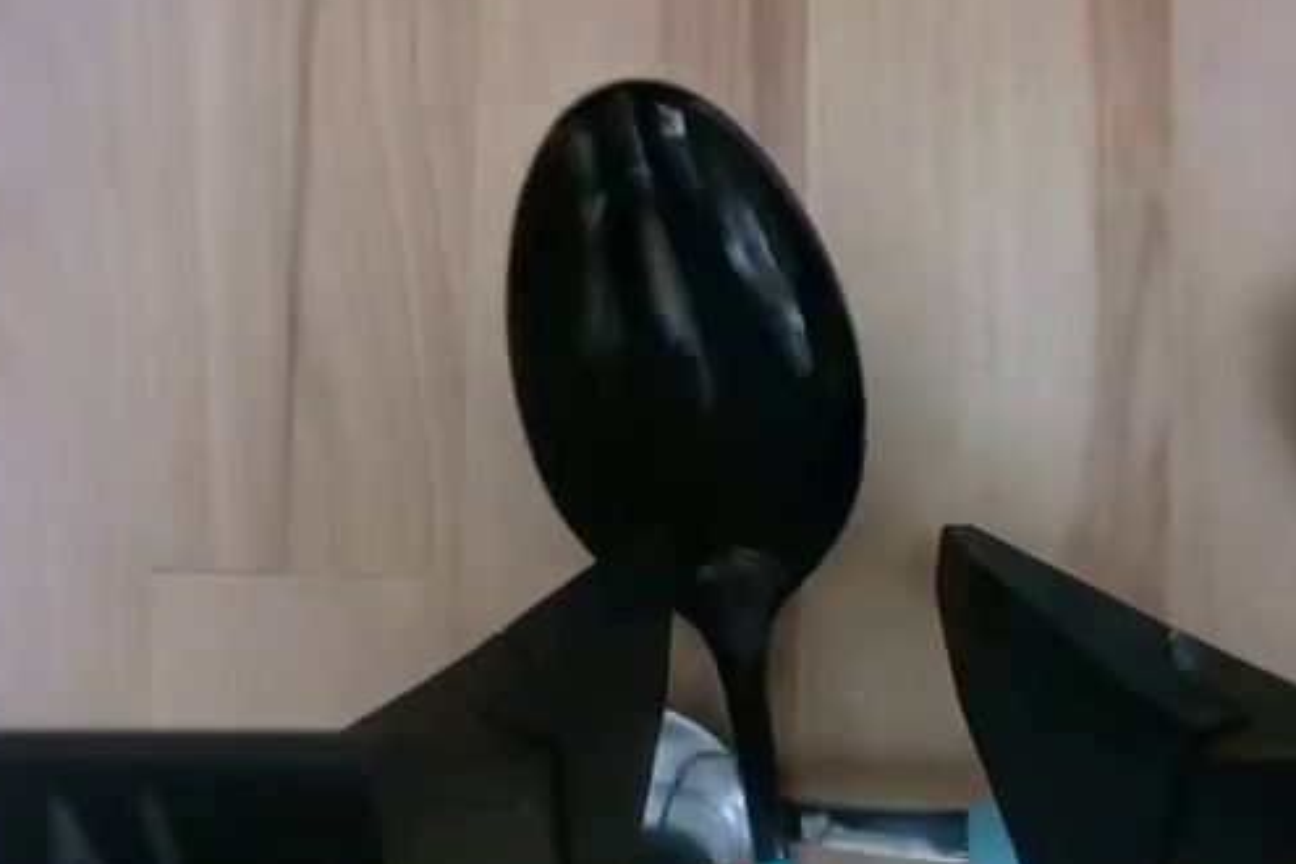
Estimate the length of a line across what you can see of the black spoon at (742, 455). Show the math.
Actual size ≈ 4.0 cm
Edges: (567, 519), (865, 411)
Size in the image = √((865 − 567)² + (519 − 411)²) = 317 px
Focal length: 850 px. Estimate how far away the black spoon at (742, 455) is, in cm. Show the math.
Distance from the camera = focal length × actual size ÷ size in the image = 850 × 4.0 ÷ 317 = 10.7 cm
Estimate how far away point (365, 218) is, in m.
0.12
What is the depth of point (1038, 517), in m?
0.11
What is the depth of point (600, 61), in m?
0.12
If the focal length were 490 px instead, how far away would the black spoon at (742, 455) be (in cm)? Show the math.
Distance from the camera = focal length × actual size ÷ size in the image = 490 × 4.0 ÷ 317 = 6.2 cm
